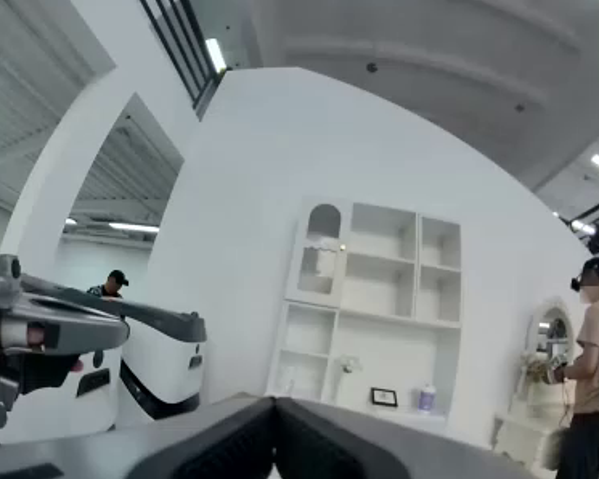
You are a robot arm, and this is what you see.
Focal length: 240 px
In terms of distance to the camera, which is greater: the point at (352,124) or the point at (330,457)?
The point at (352,124).
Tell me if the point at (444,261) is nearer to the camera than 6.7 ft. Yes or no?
Yes.
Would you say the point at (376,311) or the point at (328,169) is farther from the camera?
The point at (328,169).
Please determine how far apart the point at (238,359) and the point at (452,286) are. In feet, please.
4.6 ft.
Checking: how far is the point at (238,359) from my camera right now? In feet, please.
4.5 ft.
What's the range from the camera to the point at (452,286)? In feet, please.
4.4 ft.
